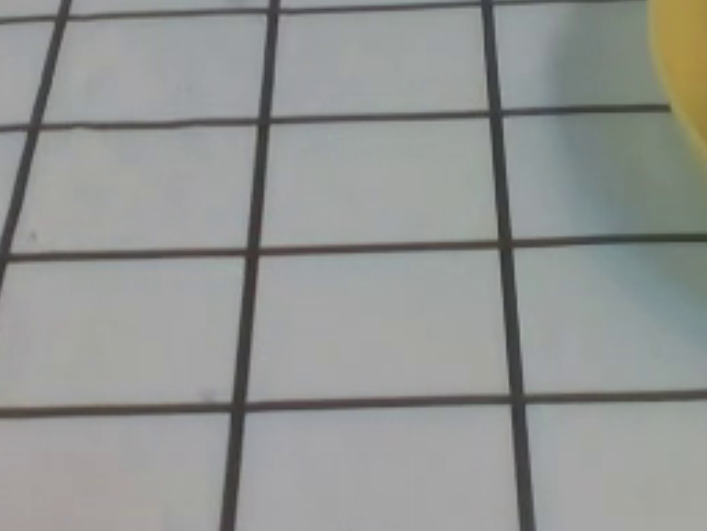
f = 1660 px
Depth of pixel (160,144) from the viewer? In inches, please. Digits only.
13.2
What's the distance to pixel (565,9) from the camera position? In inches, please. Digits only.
14.2
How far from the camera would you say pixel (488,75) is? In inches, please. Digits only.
13.6
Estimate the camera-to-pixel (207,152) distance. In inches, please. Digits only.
13.1
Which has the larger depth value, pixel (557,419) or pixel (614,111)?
pixel (614,111)
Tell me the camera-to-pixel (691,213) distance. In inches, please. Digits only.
12.2
